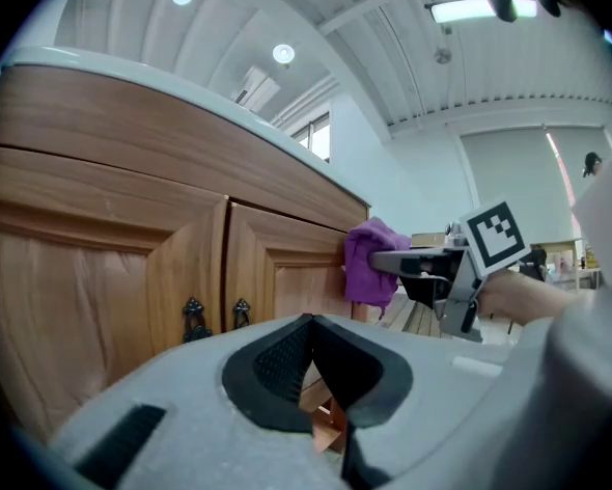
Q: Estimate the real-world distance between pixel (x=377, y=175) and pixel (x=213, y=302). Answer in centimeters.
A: 287.4 centimeters
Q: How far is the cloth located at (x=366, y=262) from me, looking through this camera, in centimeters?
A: 21.8 centimeters
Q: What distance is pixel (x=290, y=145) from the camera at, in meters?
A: 0.167 meters
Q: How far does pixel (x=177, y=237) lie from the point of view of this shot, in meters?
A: 0.091 meters
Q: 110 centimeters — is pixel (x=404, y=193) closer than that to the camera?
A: nope
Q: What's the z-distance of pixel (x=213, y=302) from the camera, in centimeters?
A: 10.6 centimeters
